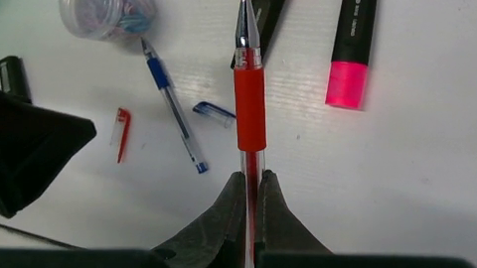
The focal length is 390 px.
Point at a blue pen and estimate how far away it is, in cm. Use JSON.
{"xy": [154, 63], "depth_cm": 34.6}
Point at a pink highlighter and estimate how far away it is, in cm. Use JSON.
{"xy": [355, 30], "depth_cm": 28.3}
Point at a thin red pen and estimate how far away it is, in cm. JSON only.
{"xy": [248, 69], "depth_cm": 12.6}
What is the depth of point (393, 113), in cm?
28.8
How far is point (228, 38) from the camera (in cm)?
33.1
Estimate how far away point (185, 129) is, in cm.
33.9
